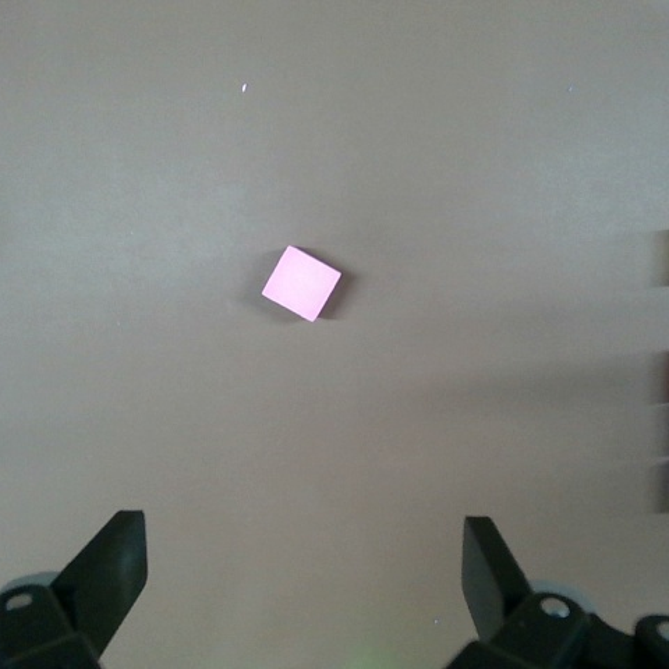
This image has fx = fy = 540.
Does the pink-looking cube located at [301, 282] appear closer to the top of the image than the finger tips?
yes
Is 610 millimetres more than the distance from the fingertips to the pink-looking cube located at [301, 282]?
yes
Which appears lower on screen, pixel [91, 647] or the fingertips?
pixel [91, 647]
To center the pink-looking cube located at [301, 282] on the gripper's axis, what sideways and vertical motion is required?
30 millimetres to the left and 88 millimetres up
